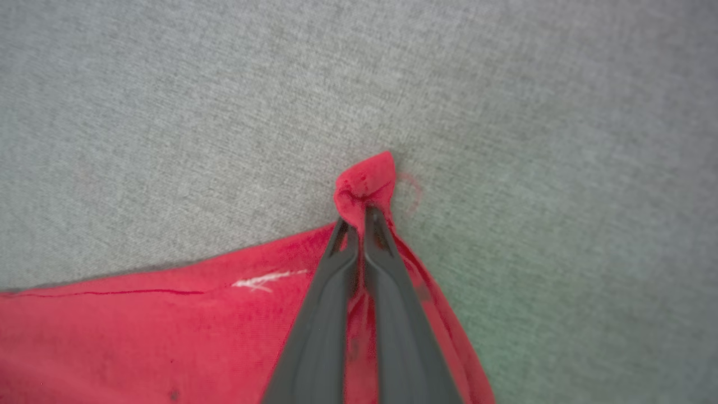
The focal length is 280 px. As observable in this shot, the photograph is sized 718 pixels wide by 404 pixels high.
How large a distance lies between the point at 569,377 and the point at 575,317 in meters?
0.025

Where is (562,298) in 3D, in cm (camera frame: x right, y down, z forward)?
(7.3, 3.5, 9.5)

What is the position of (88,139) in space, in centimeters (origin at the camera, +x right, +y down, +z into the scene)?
(-11.0, -2.4, 10.7)

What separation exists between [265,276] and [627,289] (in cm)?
13.1

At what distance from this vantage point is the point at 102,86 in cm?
10.4

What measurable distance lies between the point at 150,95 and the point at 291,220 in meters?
0.072

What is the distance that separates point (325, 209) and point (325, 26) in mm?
64

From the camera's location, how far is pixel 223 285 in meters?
0.106

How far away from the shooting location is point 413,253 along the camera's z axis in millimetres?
98

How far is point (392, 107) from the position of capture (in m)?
0.094

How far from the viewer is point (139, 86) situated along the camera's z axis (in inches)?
4.04

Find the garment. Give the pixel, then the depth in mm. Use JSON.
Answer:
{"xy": [169, 337], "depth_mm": 109}

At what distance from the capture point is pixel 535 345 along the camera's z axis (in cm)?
9.8

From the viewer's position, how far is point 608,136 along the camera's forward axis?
8.8 centimetres

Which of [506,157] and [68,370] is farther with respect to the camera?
[68,370]

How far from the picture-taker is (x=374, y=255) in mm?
77
